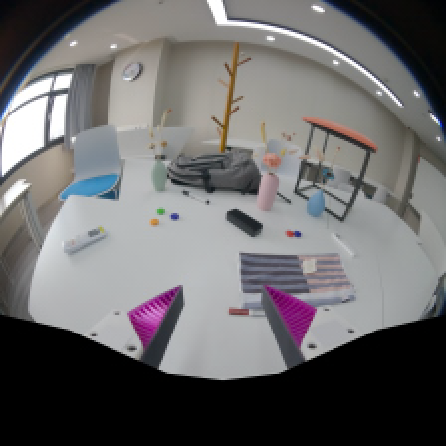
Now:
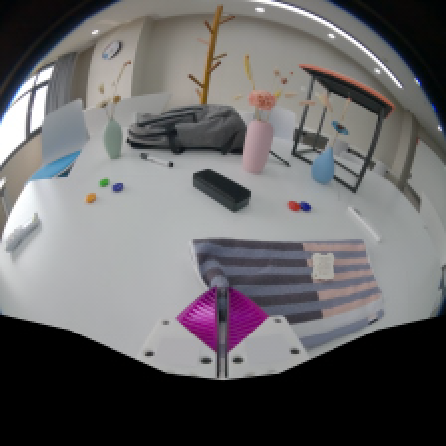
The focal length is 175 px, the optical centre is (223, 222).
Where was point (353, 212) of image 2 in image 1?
[334, 236]
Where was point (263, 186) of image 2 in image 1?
[271, 219]
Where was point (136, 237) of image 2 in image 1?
[197, 249]
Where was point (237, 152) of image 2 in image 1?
[253, 192]
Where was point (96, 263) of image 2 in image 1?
[174, 262]
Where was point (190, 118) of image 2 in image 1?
[219, 165]
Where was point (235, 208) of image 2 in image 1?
[253, 234]
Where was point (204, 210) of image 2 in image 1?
[235, 235]
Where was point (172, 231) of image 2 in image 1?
[218, 246]
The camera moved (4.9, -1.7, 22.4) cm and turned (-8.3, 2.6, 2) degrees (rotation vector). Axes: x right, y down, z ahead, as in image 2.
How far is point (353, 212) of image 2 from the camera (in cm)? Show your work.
Same point in image 1: (334, 236)
Lens distortion: too large to triangulate
Depth ≈ 40.4 cm
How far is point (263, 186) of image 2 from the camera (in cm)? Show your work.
Same point in image 1: (271, 219)
Lens distortion: small
Without the rotation = (271, 219) rotated by (8.3, -2.6, -2) degrees = (263, 192)
Shift in y = 192 - 186 = 6 px, too small to triangulate
Depth ≈ 44.4 cm
